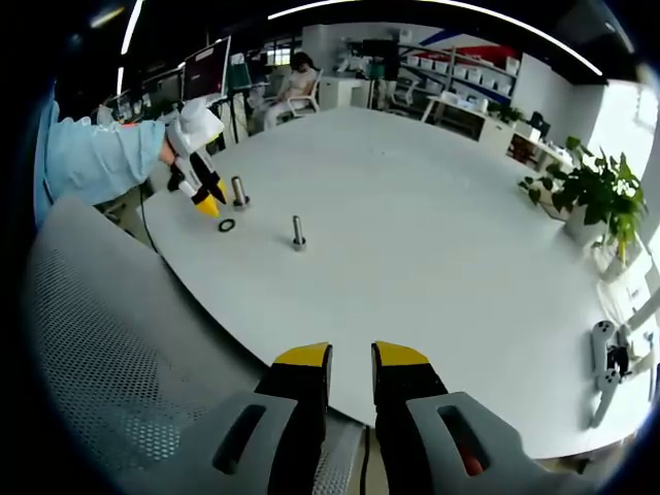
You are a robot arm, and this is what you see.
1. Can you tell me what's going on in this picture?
A gripper with yellow-tipped fingers faces a big white table in a workshop or office, where someone in a light blue sleeve is using another yellow-tipped gripper near some metal bolts and a dark ring.
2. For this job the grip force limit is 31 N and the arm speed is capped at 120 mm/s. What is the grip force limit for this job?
The grip force limit is 31 N.
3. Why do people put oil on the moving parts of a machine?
Oil reduces friction, so the parts move smoothly and wear out more slowly.
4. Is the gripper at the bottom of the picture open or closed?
Open
5. Nearer to camera: the slim bolt at pixel (x=298, y=233), or the stud at pixel (x=239, y=192)? Answer in a sentence.
Checking the slim bolt at pixel (x=298, y=233) against the stud at pixel (x=239, y=192), the one with less depth is the slim bolt.
6. please estimate depth for the spot at pixel (x=177, y=295)
Answer in a sentence.
The spot at pixel (x=177, y=295) lies at roughly 10.3 inches from the camera.
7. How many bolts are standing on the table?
Two bolts
